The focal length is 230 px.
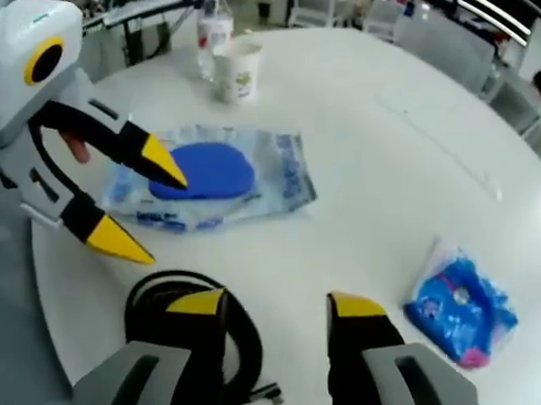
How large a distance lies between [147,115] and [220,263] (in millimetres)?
257

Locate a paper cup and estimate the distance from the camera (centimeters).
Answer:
(236, 70), 26.9 centimeters

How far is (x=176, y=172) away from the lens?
165mm

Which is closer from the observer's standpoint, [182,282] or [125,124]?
[125,124]

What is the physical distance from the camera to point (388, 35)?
199.9 cm

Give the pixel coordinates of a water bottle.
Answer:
[214, 24]

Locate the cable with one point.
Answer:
(150, 300)

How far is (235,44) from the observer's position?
11.30 inches

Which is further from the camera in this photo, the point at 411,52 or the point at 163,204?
the point at 411,52

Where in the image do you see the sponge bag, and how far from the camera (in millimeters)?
[213,176], 224 millimeters

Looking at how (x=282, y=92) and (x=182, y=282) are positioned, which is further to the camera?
(x=282, y=92)

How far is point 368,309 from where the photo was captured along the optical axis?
3.23 inches

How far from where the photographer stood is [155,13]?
1.207 ft

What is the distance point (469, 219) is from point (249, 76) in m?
0.358

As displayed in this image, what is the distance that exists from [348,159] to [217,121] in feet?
0.575

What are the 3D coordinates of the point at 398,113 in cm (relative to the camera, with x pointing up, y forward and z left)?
(15.5, 34.8, -22.7)

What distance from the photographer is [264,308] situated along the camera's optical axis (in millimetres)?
166

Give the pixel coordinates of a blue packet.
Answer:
(458, 310)

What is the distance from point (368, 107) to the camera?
345 millimetres

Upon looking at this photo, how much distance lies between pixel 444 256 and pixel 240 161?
24.4 cm

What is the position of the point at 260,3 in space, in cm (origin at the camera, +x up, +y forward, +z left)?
(367.6, 316.5, 19.8)

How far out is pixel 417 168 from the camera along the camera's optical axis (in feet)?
0.880
